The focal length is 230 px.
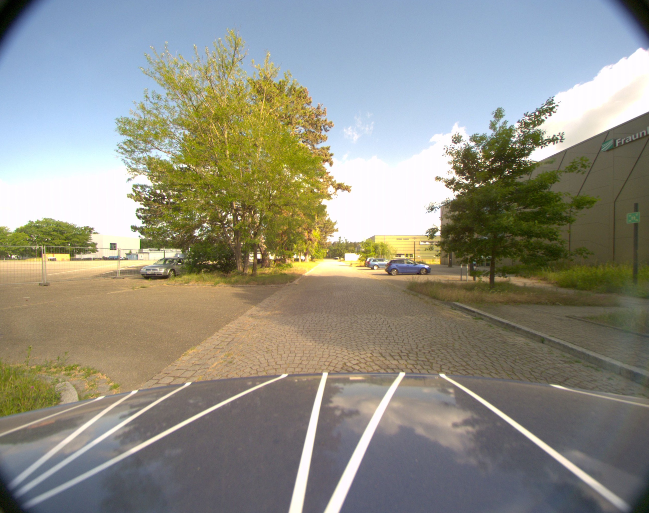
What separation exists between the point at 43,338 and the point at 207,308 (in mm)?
3343

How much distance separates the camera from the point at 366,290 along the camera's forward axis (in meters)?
11.4

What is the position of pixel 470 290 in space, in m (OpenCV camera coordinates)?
(6.40, 1.38, 10.10)

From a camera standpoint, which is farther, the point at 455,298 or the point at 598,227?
the point at 598,227

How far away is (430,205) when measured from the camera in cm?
942

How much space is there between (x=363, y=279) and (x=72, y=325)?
1453 centimetres

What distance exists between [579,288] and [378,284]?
914 centimetres

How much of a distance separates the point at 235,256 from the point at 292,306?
8262mm

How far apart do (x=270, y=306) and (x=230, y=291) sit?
413cm

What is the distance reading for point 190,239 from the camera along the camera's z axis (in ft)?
66.6

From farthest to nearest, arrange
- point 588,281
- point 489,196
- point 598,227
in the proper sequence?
point 598,227 → point 588,281 → point 489,196

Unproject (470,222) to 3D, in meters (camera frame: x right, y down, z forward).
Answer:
(5.48, -1.40, 8.65)

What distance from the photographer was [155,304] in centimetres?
777

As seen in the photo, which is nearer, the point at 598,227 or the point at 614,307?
the point at 614,307

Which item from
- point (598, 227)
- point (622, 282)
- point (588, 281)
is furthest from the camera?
point (598, 227)

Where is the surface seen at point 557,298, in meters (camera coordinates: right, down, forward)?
(8.48, 1.43, 8.34)

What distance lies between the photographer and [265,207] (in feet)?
33.7

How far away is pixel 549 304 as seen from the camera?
7011 millimetres

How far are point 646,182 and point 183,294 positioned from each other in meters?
26.4

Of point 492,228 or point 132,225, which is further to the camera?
point 132,225

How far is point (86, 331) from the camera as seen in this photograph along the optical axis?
16.9ft

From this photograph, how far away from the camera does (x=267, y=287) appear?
39.6 ft

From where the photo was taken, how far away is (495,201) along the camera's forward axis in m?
7.59
